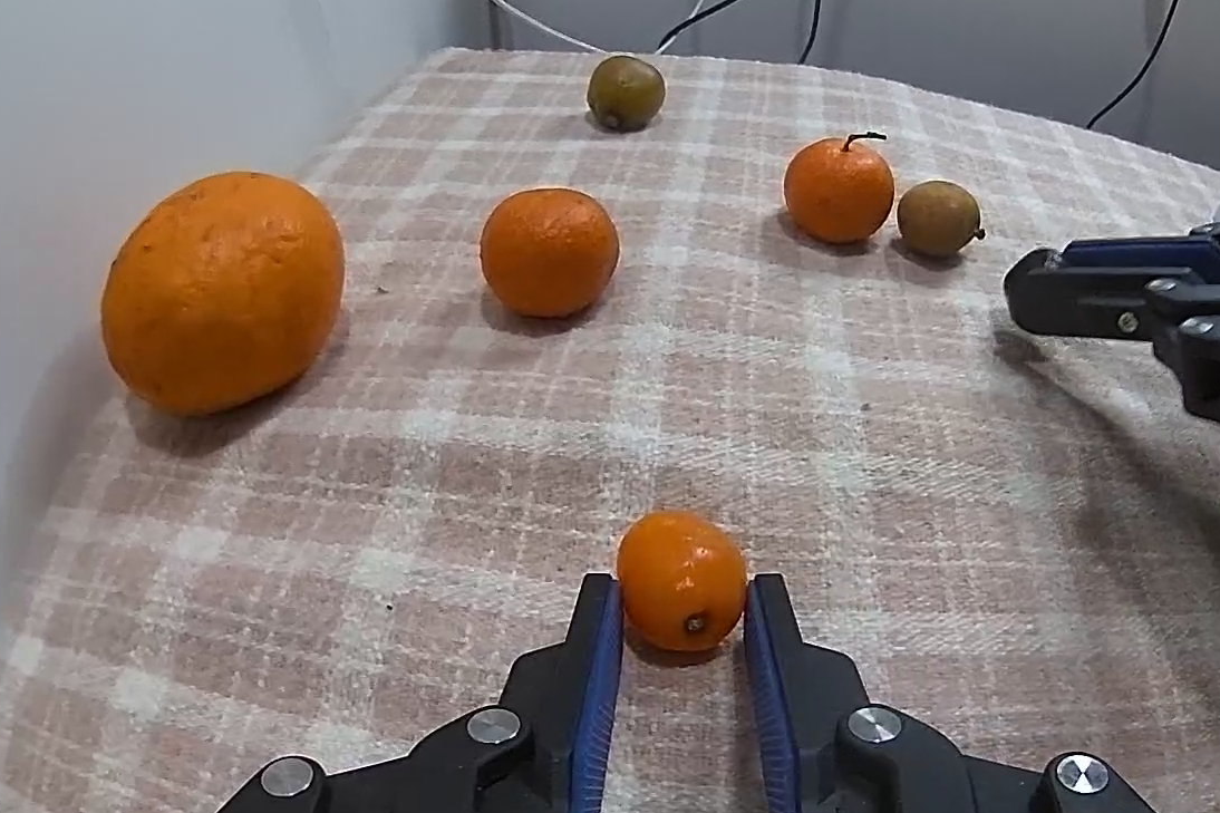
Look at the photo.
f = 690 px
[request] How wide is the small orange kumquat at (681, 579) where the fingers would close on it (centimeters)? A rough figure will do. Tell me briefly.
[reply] The real width of the small orange kumquat at (681, 579) is roughly 2 centimeters.
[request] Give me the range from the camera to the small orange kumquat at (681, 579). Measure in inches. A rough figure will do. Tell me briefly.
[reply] The camera is separated from the small orange kumquat at (681, 579) by 4 inches.
